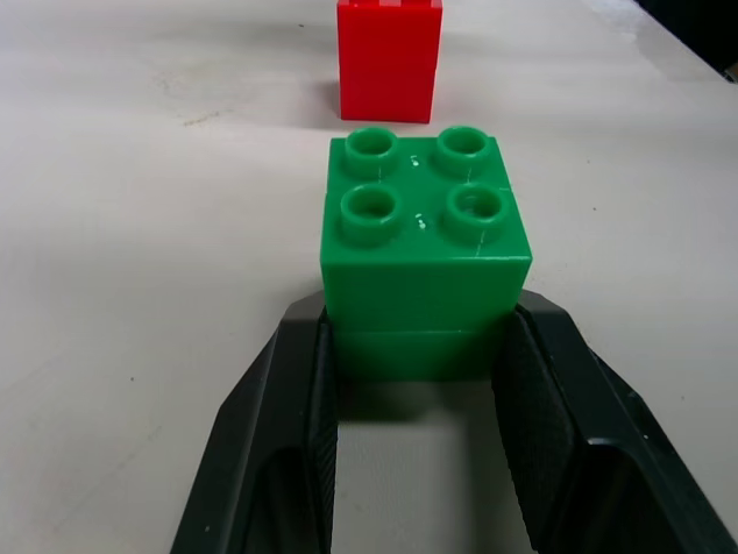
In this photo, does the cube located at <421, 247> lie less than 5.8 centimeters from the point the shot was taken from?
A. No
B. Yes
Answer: A
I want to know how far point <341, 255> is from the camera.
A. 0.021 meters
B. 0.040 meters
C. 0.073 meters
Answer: C
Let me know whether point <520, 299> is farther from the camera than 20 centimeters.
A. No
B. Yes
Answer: A
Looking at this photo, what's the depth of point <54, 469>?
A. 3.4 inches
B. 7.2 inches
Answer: A
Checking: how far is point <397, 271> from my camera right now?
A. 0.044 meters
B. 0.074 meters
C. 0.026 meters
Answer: B
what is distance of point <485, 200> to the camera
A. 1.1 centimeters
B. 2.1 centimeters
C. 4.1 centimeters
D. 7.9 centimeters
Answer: D
